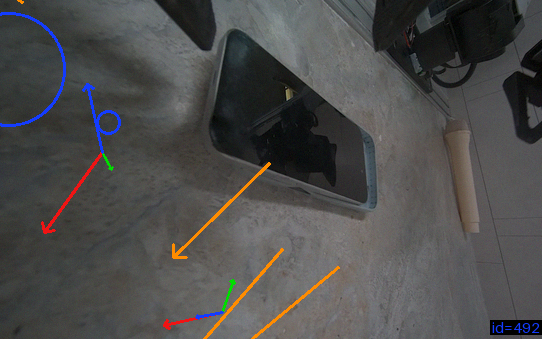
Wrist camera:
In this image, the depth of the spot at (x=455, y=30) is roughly 302 millimeters.
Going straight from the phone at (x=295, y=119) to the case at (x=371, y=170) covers 109 millimeters.
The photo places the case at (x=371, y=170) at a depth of 206 millimeters.
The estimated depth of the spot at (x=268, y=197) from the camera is 138 millimeters.
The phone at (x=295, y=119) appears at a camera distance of 143 millimeters.
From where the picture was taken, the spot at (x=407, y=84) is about 362 millimeters away.
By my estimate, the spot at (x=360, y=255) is 186 millimeters from the camera.
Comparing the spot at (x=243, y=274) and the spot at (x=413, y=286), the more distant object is the spot at (x=413, y=286).
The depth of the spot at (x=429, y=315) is 253 millimeters.
